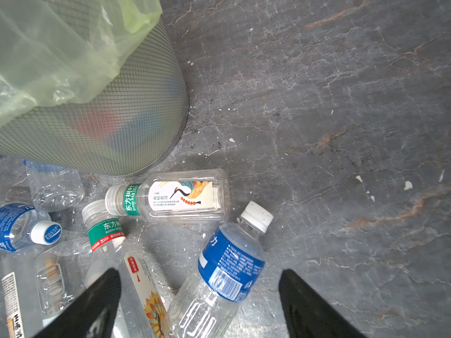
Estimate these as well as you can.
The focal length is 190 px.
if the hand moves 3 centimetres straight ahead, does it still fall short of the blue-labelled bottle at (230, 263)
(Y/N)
Y
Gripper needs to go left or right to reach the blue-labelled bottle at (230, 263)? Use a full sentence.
The blue-labelled bottle at (230, 263) lies to the gripper's right.
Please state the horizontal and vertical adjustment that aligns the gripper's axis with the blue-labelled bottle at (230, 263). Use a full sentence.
In the gripper frame, pointing the fingers straight at the blue-labelled bottle at (230, 263) calls for a shift of 3.1 centimetres to the right and 7.3 centimetres down.
